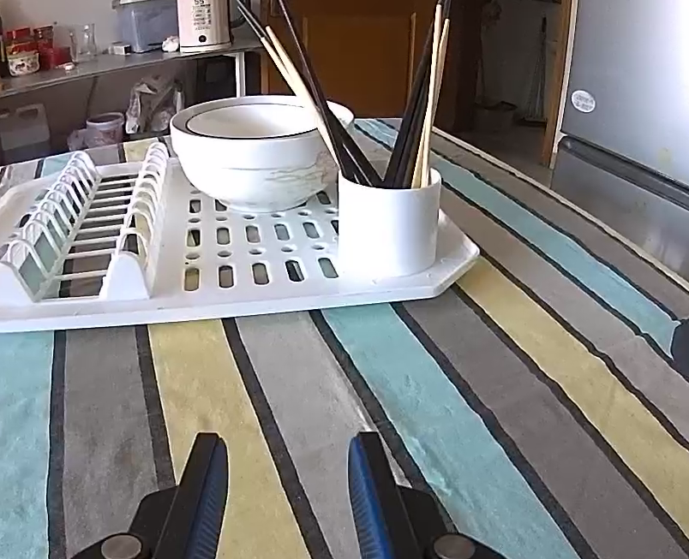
Q1. I'd like to know the distance between the surface at column 315, row 395 and the surface at column 582, row 86.
A1. about 1026 millimeters

Q2. Estimate how far from the lens the surface at column 21, row 536 is.
A2. about 170 millimeters

Q3. Give the range difference of the surface at column 100, row 34 relative to the surface at column 503, row 293.
A3. about 1117 millimeters

Q4. Okay, the surface at column 582, row 86 versus the surface at column 88, row 107: which one's closer to the camera?
A4. the surface at column 582, row 86

